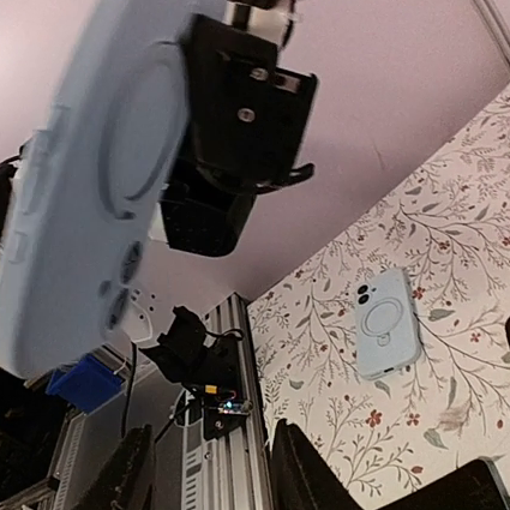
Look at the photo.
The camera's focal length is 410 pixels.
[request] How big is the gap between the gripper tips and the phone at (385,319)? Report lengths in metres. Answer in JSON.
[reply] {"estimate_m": 0.413}
